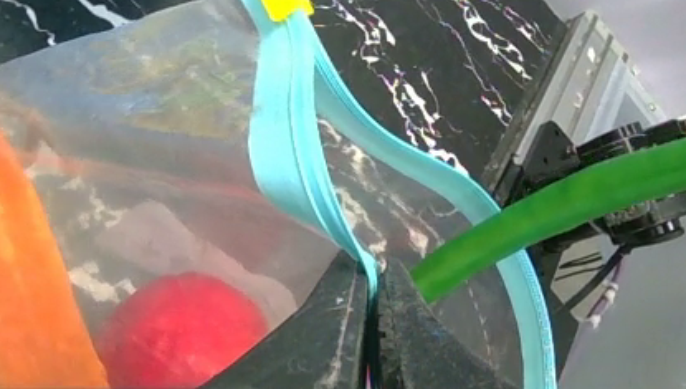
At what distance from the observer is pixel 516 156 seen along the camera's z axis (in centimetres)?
61.5

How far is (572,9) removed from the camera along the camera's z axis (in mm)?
756

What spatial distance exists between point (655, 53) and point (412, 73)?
1.134 feet

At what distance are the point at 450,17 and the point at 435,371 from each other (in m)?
0.581

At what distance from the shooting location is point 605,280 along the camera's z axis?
24.97 inches

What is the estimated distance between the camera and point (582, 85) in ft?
2.367

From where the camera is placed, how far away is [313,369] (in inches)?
3.39

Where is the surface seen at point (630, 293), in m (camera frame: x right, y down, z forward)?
(0.273, 0.094, 0.664)

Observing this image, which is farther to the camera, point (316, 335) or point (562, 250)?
point (562, 250)

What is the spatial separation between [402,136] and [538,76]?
21.3 cm

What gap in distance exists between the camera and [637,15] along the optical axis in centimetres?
74.1

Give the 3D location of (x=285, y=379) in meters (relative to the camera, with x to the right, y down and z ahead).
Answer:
(-0.006, 0.021, 0.083)

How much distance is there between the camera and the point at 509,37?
2.221 feet

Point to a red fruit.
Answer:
(179,331)

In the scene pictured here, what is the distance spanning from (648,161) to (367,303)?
0.092 metres

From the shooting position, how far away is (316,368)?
87 millimetres

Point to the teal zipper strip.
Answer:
(296,131)

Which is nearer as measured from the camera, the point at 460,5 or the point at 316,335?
the point at 316,335
